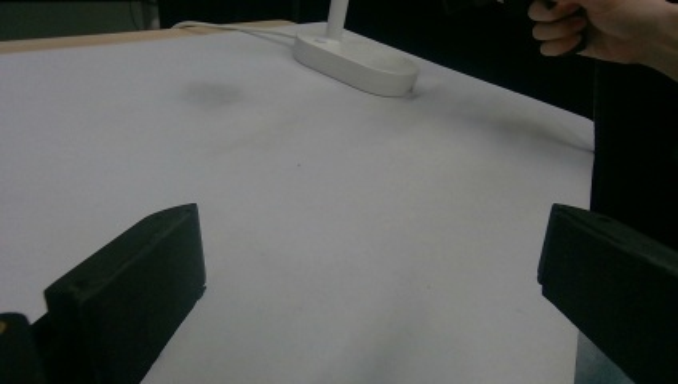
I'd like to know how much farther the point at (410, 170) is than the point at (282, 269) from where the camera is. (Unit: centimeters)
~10.9 centimeters
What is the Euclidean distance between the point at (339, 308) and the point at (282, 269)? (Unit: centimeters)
~3.8 centimeters
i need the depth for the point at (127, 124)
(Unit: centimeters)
~27.1 centimeters
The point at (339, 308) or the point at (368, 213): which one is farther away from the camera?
the point at (368, 213)
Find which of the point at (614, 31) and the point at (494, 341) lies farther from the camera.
the point at (614, 31)
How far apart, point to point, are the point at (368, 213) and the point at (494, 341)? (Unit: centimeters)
~10.8 centimeters
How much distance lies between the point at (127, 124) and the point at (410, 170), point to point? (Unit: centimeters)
~23.2 centimeters
